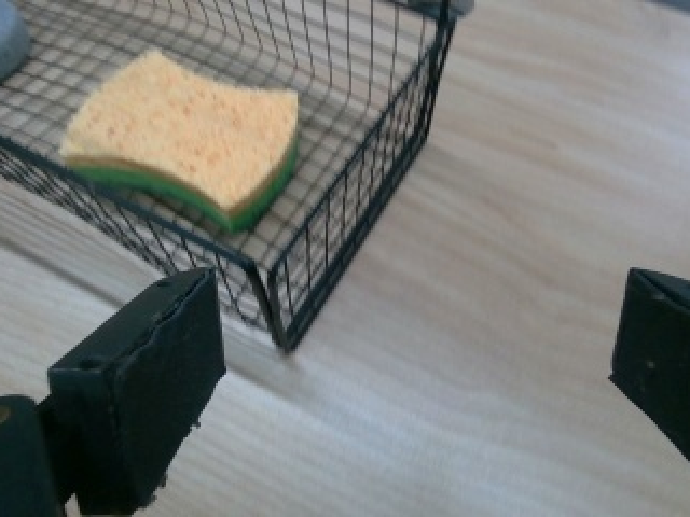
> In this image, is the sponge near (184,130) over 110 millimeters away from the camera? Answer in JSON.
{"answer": true}
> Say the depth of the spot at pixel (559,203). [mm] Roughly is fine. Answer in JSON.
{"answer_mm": 242}
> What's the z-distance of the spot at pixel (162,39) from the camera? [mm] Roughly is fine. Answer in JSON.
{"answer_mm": 297}
